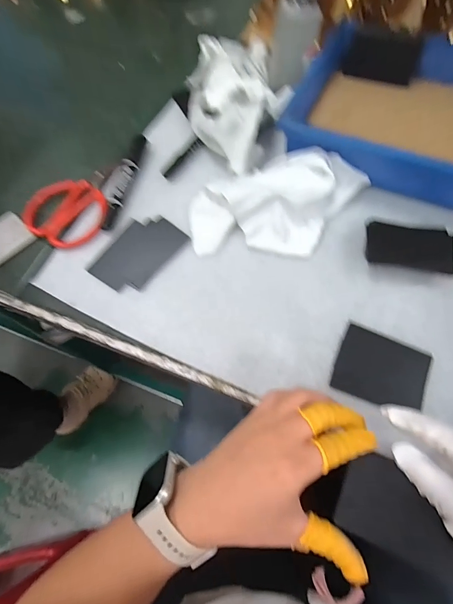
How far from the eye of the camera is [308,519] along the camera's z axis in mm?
228

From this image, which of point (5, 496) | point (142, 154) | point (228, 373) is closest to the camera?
point (228, 373)

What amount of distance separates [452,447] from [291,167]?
31.1cm

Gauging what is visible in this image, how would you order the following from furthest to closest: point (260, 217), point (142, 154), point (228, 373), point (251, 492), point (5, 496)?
point (5, 496)
point (142, 154)
point (260, 217)
point (228, 373)
point (251, 492)

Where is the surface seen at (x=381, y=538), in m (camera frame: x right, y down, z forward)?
(0.177, 0.270, 0.384)

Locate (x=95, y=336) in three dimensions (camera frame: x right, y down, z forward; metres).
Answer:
(-0.139, 0.036, 0.358)

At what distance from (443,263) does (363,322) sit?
10.6 cm

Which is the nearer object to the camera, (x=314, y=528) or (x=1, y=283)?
(x=314, y=528)

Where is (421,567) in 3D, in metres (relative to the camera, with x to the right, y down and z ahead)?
(0.212, 0.288, 0.365)

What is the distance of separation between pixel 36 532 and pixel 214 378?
96.6 centimetres

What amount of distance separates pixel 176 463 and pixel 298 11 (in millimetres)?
515

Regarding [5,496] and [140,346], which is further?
[5,496]

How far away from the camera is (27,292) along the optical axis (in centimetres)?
37.7

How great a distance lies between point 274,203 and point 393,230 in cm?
14.3

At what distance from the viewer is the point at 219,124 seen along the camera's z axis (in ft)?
1.331

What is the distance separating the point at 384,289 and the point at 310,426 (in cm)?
19.3

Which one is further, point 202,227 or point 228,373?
point 202,227

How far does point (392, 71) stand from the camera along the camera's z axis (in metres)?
0.444

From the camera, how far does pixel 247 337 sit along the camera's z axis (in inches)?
13.58

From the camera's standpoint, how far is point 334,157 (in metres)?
0.381

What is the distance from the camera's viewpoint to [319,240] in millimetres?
381

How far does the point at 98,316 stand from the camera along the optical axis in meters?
0.360

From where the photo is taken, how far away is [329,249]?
1.248 feet
